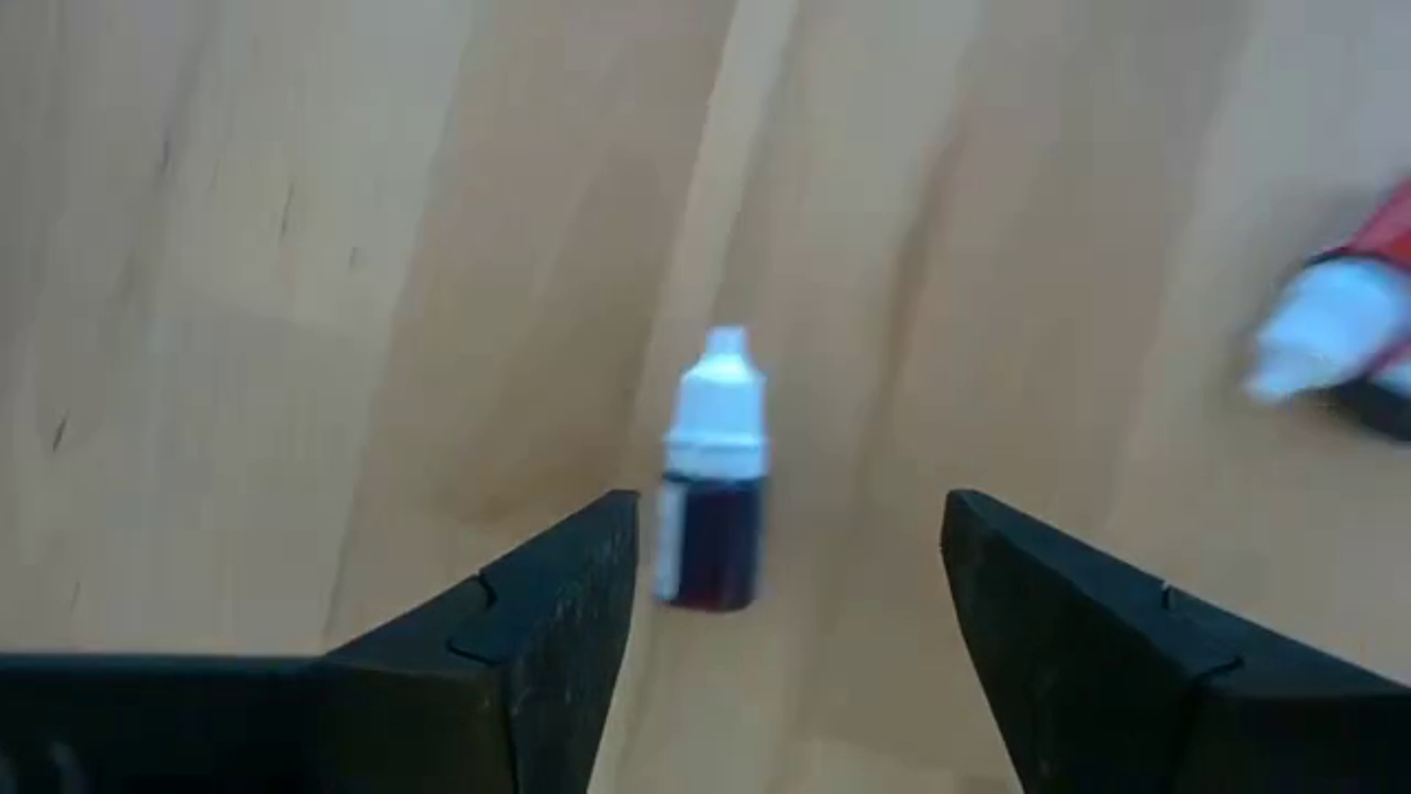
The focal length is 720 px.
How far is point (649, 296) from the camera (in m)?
0.14
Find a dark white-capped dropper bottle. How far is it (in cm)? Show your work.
Position in the image: (717, 444)
Endpoints: (703, 609), (724, 328)
Apparent size = √((724 − 703)² + (609 − 328)²) = 282 px
Real size ≈ 5.2 cm
Distance = focal length × real size ÷ apparent size = 720 × 5.2 ÷ 282 = 13.3 cm
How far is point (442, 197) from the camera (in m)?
0.14
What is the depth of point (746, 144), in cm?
13.7
